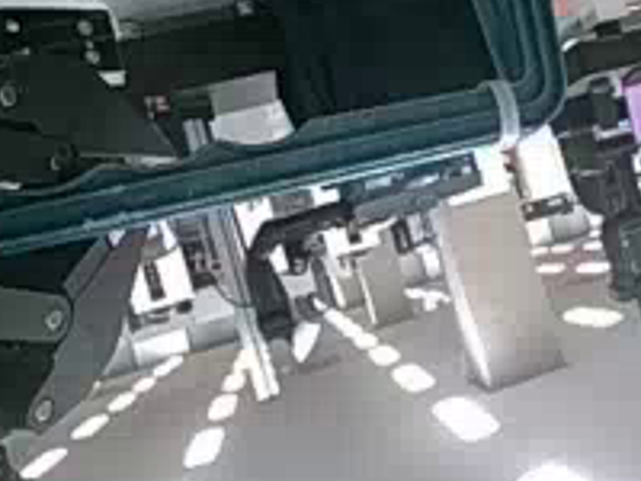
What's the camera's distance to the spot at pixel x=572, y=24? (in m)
1.901 metres
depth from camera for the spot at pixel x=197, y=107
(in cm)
279.2 centimetres
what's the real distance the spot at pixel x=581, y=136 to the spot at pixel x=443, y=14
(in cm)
58.5 centimetres
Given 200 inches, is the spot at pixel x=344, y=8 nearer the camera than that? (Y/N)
Y
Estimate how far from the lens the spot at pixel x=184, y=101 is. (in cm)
272.2 centimetres
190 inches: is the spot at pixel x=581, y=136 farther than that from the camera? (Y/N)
N
